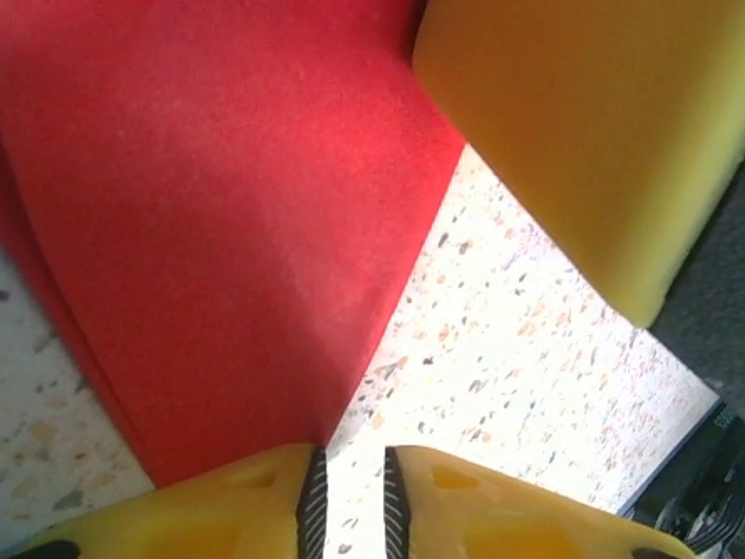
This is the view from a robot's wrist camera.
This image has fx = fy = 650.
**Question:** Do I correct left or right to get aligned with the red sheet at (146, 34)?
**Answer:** The red sheet? left.

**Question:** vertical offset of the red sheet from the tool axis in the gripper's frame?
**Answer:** I'd say 63 mm up.

